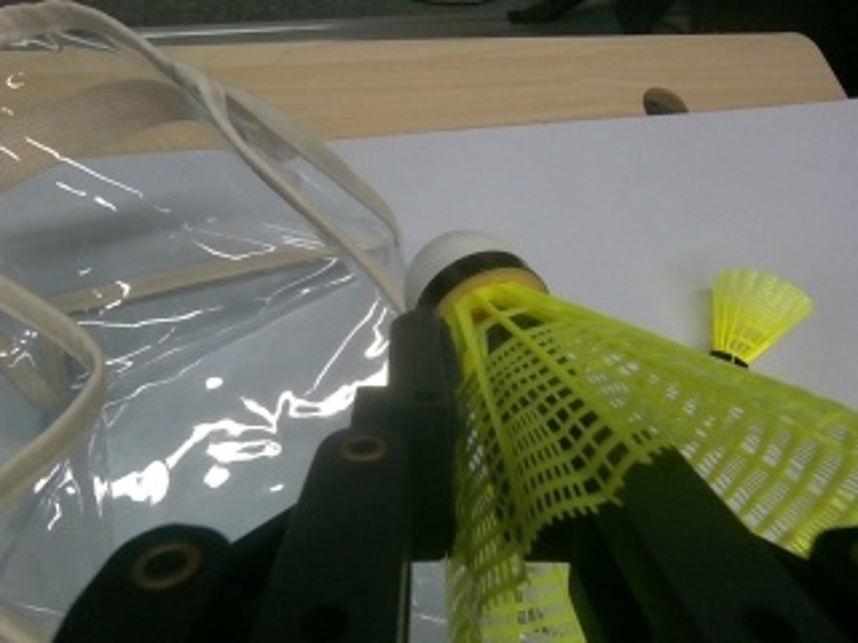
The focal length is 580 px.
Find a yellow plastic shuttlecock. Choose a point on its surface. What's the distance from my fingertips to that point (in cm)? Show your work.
Where the fingertips would meet: at (461, 355), depth ≈ 11.2 cm
Yellow plastic shuttlecock: at (760, 304), depth ≈ 38.8 cm
Forward = object depth - fingertip depth = 38.8 - 11.2 = 27.6 cm
Right of the fingertips ≈ 22.8 cm
Down from the fingertips ≈ -1.8 cm
Distance = sqrt(forward^2 + right^2 + down^2) = sqrt(27.6^2 + 22.8^2 + (-1.8)^2) = 35.8 cm
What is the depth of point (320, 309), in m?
0.347
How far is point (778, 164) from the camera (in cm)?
50.9
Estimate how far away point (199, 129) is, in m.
0.364
